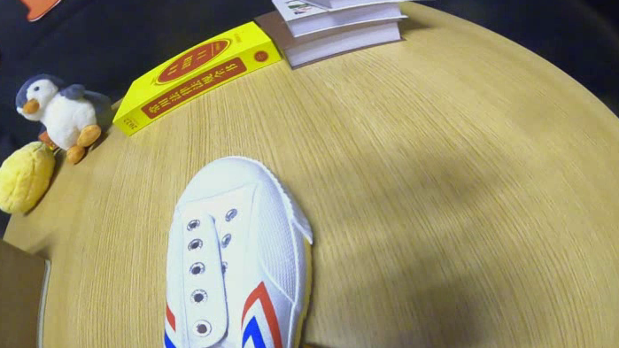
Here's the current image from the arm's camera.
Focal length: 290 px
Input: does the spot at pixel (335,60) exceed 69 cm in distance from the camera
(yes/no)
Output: No
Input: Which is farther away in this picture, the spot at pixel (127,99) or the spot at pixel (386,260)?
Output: The spot at pixel (127,99)
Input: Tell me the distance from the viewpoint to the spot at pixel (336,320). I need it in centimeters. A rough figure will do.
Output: 15 cm
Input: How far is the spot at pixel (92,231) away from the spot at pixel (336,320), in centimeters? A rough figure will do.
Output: 30 cm
